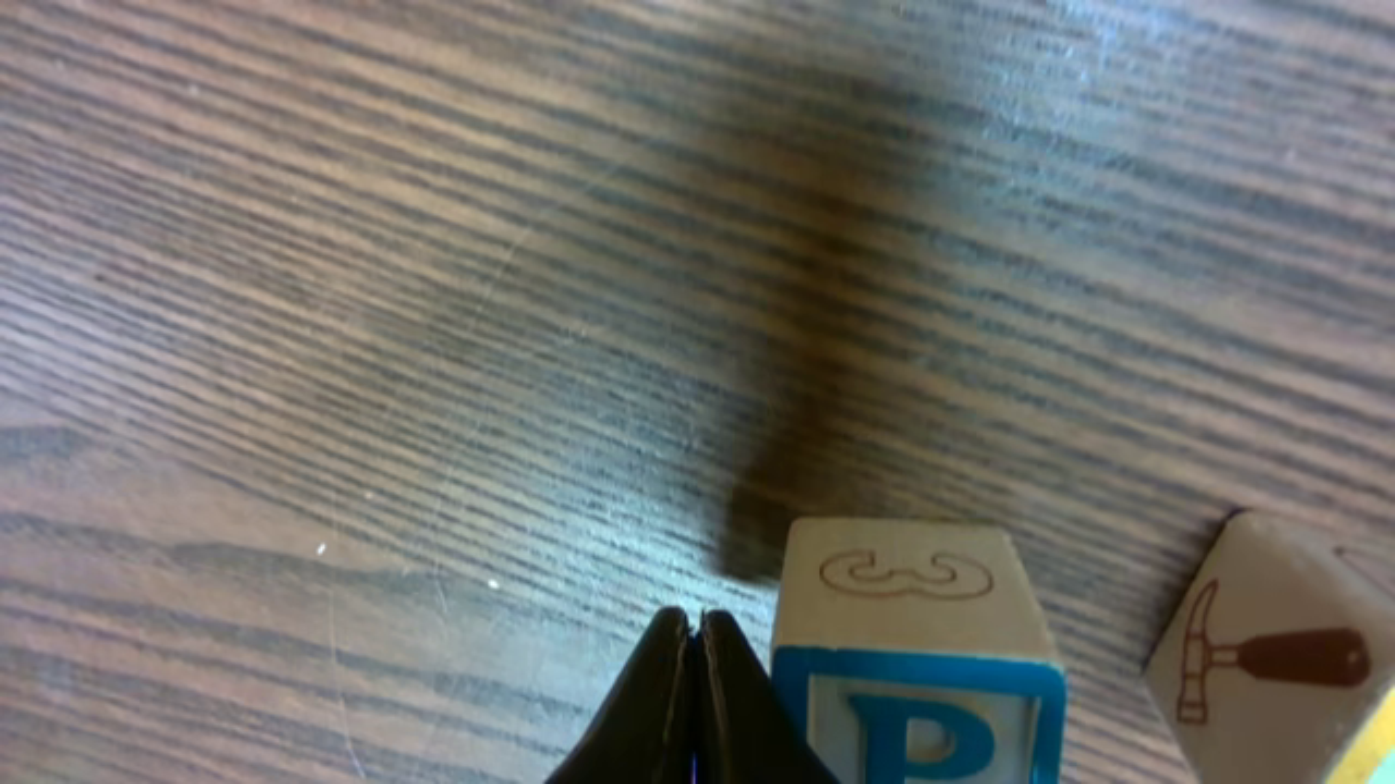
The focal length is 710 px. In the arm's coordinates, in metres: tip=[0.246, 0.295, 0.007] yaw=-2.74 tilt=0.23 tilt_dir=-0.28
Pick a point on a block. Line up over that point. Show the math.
Block: pixel (918, 674)
Spot straight below the gripper: (708, 586)
Gap right in the picture ≈ 0.027 m
Gap up in the picture ≈ 0.010 m (measured parallel to the ground, though from here the point appears below the landing spot)
Picture right, in the arm's axes = (cos(yaw), sin(yaw)) = (cos(-2.74), sin(-2.74)) = (-0.920, -0.391)
Picture up, in the arm's axes = (-sin(yaw), cos(yaw)) = (0.391, -0.920)
Move = gap right × picture right + gap up × picture up = 0.027 × (-0.920, -0.391) + 0.010 × (0.391, -0.920) = (-0.021, -0.020) m
Goal = tip + move = (0.246, 0.295) + (-0.021, -0.020) = (0.225, 0.275) m
Length of the move = √((-0.021)² + (-0.020)²) = 0.029 m
Already lined up (within 0.02 m)? 0.029 ≥ 0.02, so no
